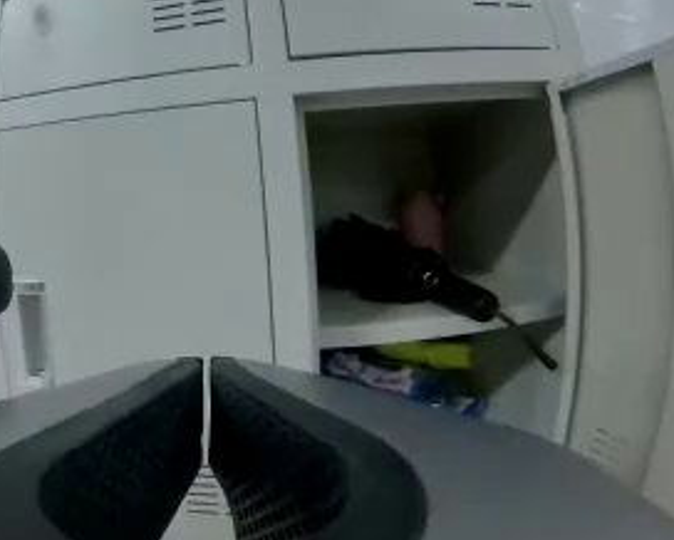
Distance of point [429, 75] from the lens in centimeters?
29.9 centimeters
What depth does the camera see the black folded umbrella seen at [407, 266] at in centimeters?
44.9 centimeters
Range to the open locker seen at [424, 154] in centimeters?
69.6 centimeters
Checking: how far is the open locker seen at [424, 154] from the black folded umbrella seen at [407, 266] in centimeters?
33.2 centimeters
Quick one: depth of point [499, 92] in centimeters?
32.7 centimeters
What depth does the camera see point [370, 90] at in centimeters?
29.6 centimeters
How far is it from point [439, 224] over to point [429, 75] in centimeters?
37.2 centimeters
